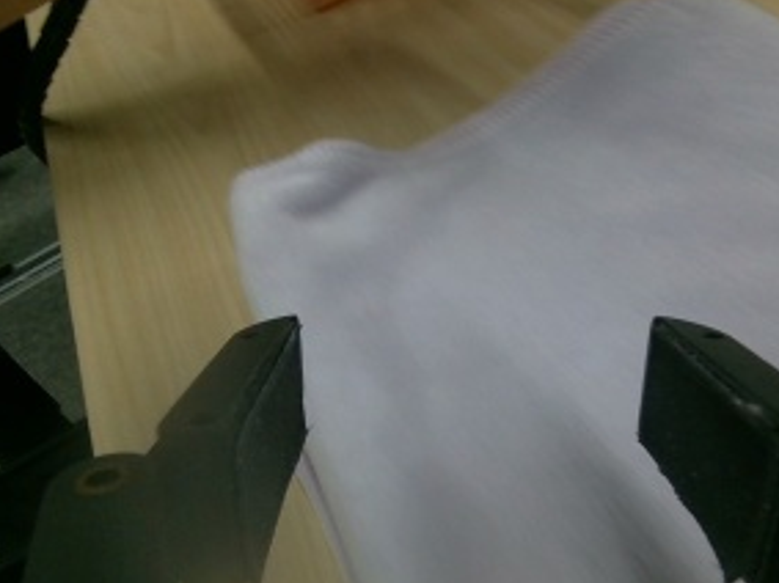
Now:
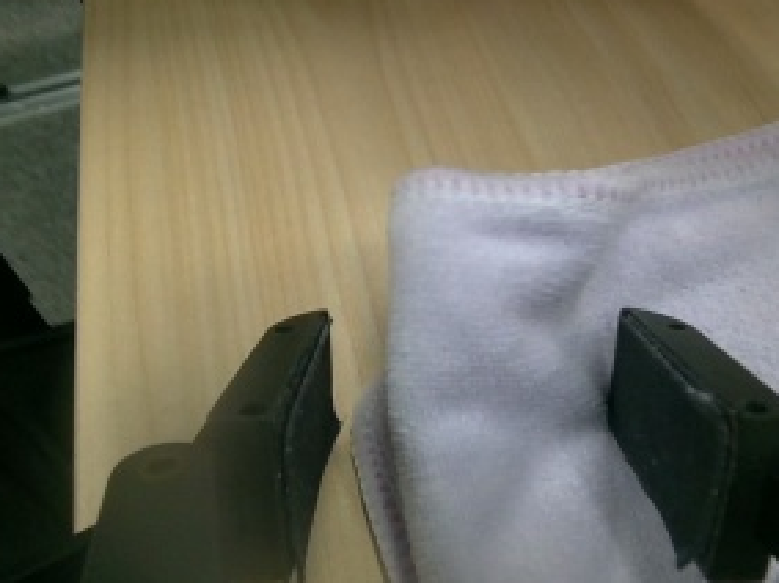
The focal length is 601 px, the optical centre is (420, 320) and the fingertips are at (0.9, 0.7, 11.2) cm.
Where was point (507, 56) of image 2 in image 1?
[321, 124]
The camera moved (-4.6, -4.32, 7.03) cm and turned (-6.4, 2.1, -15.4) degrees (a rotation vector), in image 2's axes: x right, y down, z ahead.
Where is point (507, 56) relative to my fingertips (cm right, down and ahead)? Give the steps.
Same point in image 1: (321, 124)
Lens distortion: small
With the camera's turn undone = (321, 124) rotated by (6.4, -2.1, 15.4) degrees = (361, 22)
Disparity in x = 361 − 507 = -146 px
Pixels from centre = 361 − 420 = -59 px
Depth = (focal length × move right − pixels from centre × move ahead) ÷ disparity = (601 × (-4.6) − (-59) × 7.03) ÷ (-146) = (-2764.6 − (-414.77)) ÷ (-146) = -2349.83 ÷ (-146) = 16.1 cm
Right of the camera = (x − centre x) × depth ÷ focal length = (507 − 420) × 16.1 ÷ 601 = 2.3 cm
Down from the camera = (y − centre y) × depth ÷ focal length = (56 − 320) × 16.1 ÷ 601 = -7.1 cm
Offset = (right, down, depth) − fingertips = (2.3, -7.1, 16.1) − (0.9, 0.7, 11.2) = (1.4, -7.8, 4.9) cm
If I closed now, would that point be between the fingertips? no
